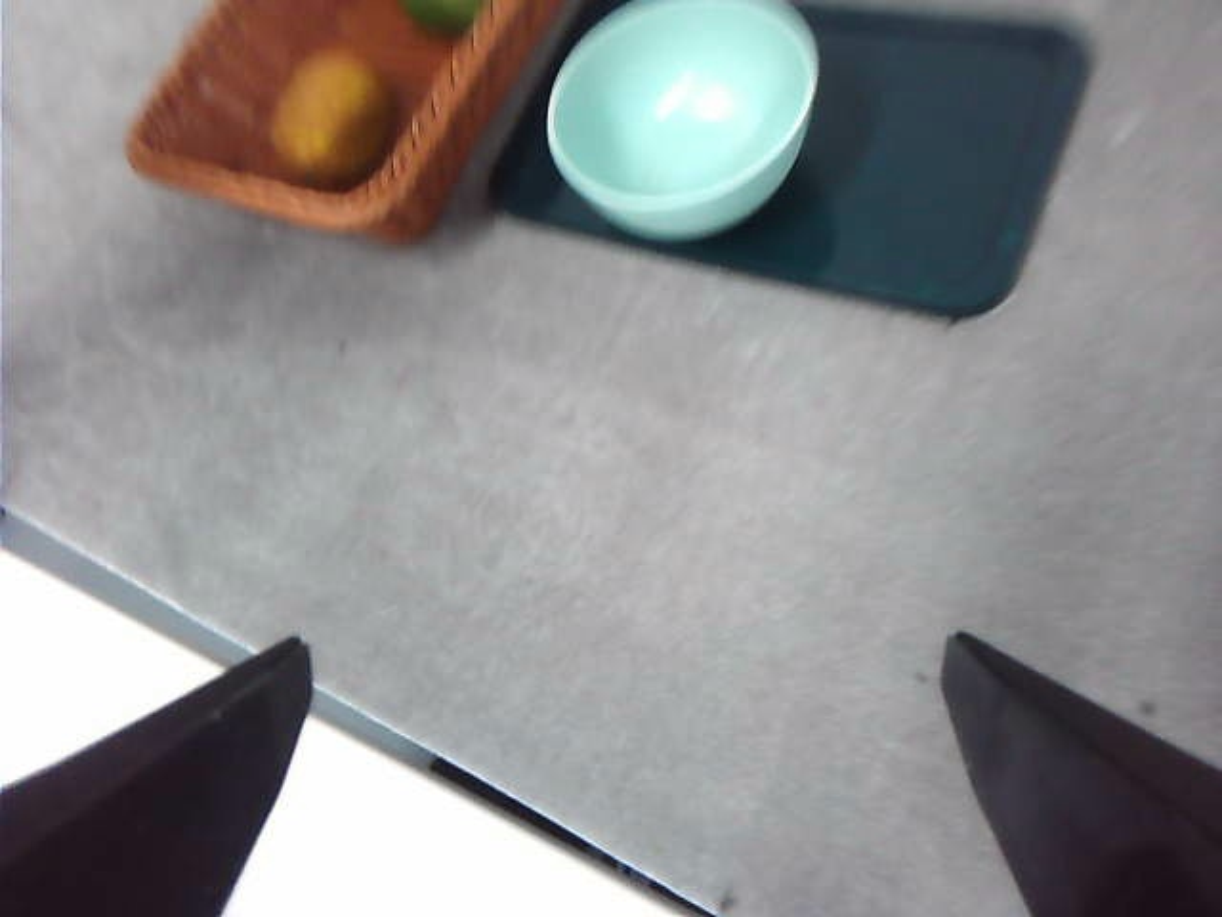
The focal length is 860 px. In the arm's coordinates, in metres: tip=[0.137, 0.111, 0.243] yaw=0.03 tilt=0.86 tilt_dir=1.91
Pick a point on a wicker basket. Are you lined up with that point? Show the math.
Wicker basket: pixel (411, 182)
Where the gripper would land if it went straight down: (825, 785)
Offset right in the picture ≈ -0.158 m
Offset up in the picture ≈ 0.261 m
Picture right, in the arm's axes = (cos(yaw), sin(yaw)) = (cos(0.03), sin(0.03)) = (1.000, 0.030)
Picture up, in the arm's axes = (-sin(yaw), cos(yaw)) = (-0.030, 1.000)
Move = offset right × picture right + offset up × picture up = -0.158 × (1.000, 0.030) + 0.261 × (-0.030, 1.000) = (-0.166, 0.256) m
New position = tip + move = (0.137, 0.111) + (-0.166, 0.256) = (-0.029, 0.367) m
Distance to move = √((-0.166)² + 0.256²) = 0.305 m
Lined up (within 0.02 m)? 0.305 ≥ 0.02, so no
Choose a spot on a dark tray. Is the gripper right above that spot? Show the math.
Dark tray: pixel (936, 151)
Where the gripper would land if it went straight down: (825, 785)
Offset right in the picture ≈ 0.075 m
Offset up in the picture ≈ 0.270 m
Picture right, in the arm's axes = (cos(yaw), sin(yaw)) = (cos(0.03), sin(0.03)) = (1.000, 0.030)
Picture up, in the arm's axes = (-sin(yaw), cos(yaw)) = (-0.030, 1.000)
Move = offset right × picture right + offset up × picture up = 0.075 × (1.000, 0.030) + 0.270 × (-0.030, 1.000) = (0.067, 0.272) m
New position = tip + move = (0.137, 0.111) + (0.067, 0.272) = (0.204, 0.383) m
Distance to move = √(0.067² + 0.272²) = 0.280 m
Lined up (within 0.02 m)? 0.280 ≥ 0.02, so no
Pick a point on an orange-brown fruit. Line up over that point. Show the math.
Orange-brown fruit: pixel (329, 113)
Where the gripper would land if it went straight down: (825, 785)
Offset right in the picture ≈ -0.211 m
Offset up in the picture ≈ 0.317 m
Picture right, in the arm's axes = (cos(yaw), sin(yaw)) = (cos(0.03), sin(0.03)) = (1.000, 0.030)
Picture up, in the arm's axes = (-sin(yaw), cos(yaw)) = (-0.030, 1.000)
Move = offset right × picture right + offset up × picture up = -0.211 × (1.000, 0.030) + 0.317 × (-0.030, 1.000) = (-0.221, 0.311) m
New position = tip + move = (0.137, 0.111) + (-0.221, 0.311) = (-0.084, 0.422) m
Distance to move = √((-0.221)² + 0.311²) = 0.382 m
Lined up already (within 0.02 m)? 0.382 ≥ 0.02, so no
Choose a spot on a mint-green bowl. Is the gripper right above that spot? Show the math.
Mint-green bowl: pixel (682, 109)
Where the gripper would land if it went straight down: (825, 785)
Offset right in the picture ≈ -0.039 m
Offset up in the picture ≈ 0.314 m
Picture right, in the arm's axes = (cos(yaw), sin(yaw)) = (cos(0.03), sin(0.03)) = (1.000, 0.030)
Picture up, in the arm's axes = (-sin(yaw), cos(yaw)) = (-0.030, 1.000)
Move = offset right × picture right + offset up × picture up = -0.039 × (1.000, 0.030) + 0.314 × (-0.030, 1.000) = (-0.048, 0.313) m
New position = tip + move = (0.137, 0.111) + (-0.048, 0.313) = (0.089, 0.424) m
Distance to move = √((-0.048)² + 0.313²) = 0.317 m
Lined up (within 0.02 m)? 0.317 ≥ 0.02, so no
